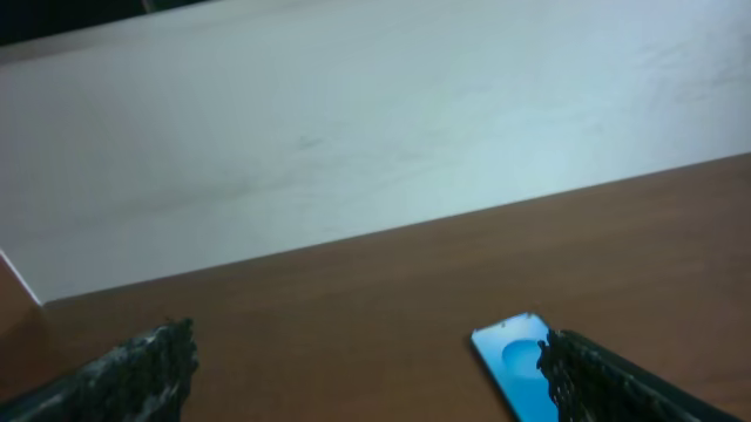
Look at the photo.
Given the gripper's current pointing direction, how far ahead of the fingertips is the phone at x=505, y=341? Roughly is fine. Still 20 cm.
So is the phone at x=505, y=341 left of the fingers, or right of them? My answer: right.
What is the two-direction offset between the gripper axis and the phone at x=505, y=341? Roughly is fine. You'd move 12 cm right and 20 cm down.
